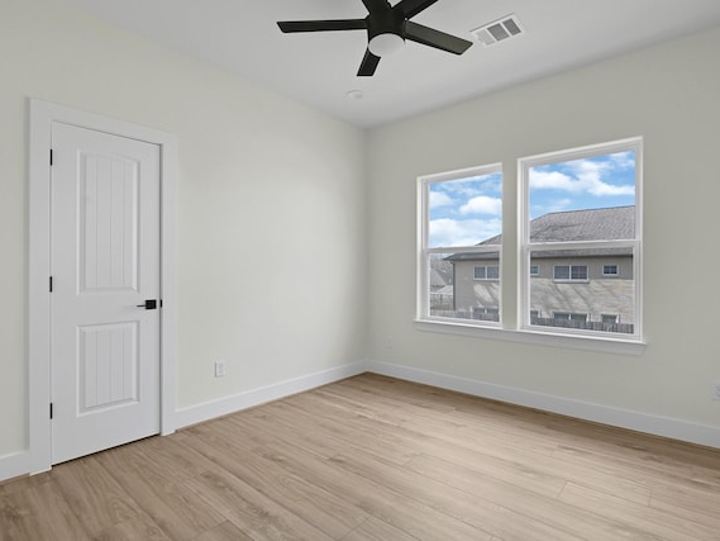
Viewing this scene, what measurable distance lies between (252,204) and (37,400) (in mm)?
2065

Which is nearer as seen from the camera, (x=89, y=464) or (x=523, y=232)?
(x=89, y=464)

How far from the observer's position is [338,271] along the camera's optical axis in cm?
484

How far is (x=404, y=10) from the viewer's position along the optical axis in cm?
253

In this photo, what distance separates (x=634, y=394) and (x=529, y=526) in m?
1.67

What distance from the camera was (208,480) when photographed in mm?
2716

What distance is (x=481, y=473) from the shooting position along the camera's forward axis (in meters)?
2.76

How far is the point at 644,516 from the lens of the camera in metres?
2.32

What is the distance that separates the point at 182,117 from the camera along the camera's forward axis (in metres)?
3.52

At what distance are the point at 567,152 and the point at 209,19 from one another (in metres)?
2.88

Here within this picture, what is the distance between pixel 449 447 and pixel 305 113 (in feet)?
10.7

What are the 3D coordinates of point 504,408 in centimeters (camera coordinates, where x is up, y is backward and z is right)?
(-117, -386, 123)

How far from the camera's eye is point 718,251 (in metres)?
3.02

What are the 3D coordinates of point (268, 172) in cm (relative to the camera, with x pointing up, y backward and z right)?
(88, -413, -82)

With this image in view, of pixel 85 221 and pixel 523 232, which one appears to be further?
pixel 523 232

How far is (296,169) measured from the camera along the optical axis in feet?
14.4

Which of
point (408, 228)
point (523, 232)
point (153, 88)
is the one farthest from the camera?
point (408, 228)

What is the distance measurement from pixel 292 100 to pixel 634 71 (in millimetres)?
2851

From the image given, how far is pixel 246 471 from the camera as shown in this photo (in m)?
2.82

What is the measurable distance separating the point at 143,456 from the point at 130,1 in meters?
2.90

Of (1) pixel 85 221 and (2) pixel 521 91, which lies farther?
(2) pixel 521 91

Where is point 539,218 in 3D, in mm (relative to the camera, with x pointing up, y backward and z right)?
(451, -3930, 1564)

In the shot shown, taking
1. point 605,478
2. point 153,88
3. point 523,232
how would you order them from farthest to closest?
point 523,232
point 153,88
point 605,478
